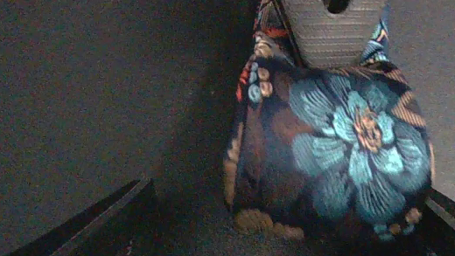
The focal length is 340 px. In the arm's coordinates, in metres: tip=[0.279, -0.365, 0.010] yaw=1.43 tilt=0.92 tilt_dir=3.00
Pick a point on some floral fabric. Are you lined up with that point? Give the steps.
Floral fabric: at (329, 154)
Going straight down, the gripper lands at: (278, 201)
Offset right in the picture ≈ 0.010 m
Offset up in the picture ≈ 0.006 m
Picture right, in the arm's axes = (cos(yaw), sin(yaw)) = (cos(1.43), sin(1.43)) = (0.140, 0.990)
Picture up, in the arm's axes = (-sin(yaw), cos(yaw)) = (-0.990, 0.140)
Move = offset right × picture right + offset up × picture up = 0.010 × (0.140, 0.990) + 0.006 × (-0.990, 0.140) = (-0.005, 0.011) m
Goal = tip + move = (0.279, -0.365) + (-0.005, 0.011) = (0.274, -0.354) m
Length of the move = √((-0.005)² + 0.011²) = 0.012 m
Lined up (within 0.02 m)? 0.012 < 0.02, so yes
